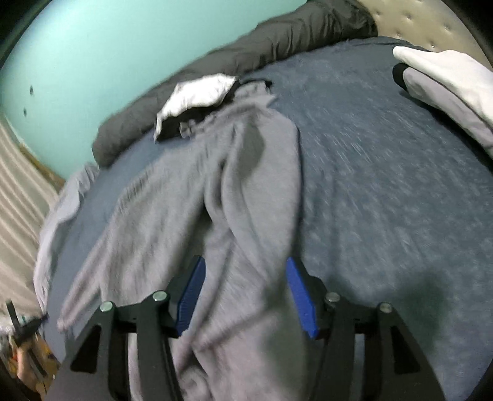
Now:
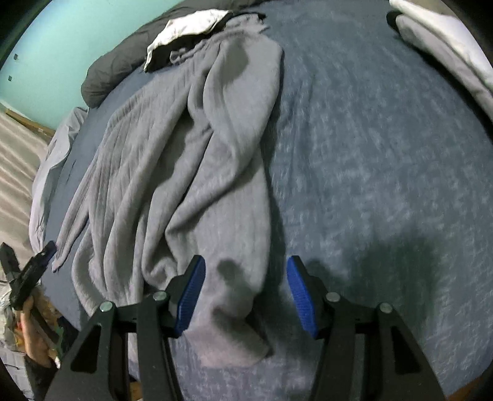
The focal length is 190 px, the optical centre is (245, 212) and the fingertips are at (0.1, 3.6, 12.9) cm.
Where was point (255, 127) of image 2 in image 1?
[283, 240]
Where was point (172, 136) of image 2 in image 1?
[191, 240]
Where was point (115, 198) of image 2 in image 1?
[130, 290]
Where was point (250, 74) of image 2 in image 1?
[269, 164]
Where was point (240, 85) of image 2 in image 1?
[260, 180]
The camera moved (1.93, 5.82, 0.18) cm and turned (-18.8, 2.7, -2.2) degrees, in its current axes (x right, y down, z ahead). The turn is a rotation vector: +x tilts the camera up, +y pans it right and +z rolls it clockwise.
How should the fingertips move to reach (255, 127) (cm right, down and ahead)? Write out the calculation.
Match in image 1: (283, 240)
Lens distortion: too large to triangulate
Estimated depth ~ 18.8 cm
Right of the camera ~ 1.0 cm
Down from the camera ~ -9.1 cm
From the fingertips = (right, down, depth) - fingertips = (1.0, -9.1, 18.8) - (0.1, 3.6, 12.9) = (0.9, -12.7, 5.9) cm
Between the fingers? no
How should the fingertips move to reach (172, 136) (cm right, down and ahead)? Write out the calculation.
Match in image 1: (191, 240)
Lens distortion: too large to triangulate
Estimated depth ~ 23.9 cm
Right of the camera ~ -10.4 cm
Down from the camera ~ -10.8 cm
From the fingertips = (right, down, depth) - fingertips = (-10.4, -10.8, 23.9) - (0.1, 3.6, 12.9) = (-10.5, -14.4, 11.0) cm
Between the fingers? no
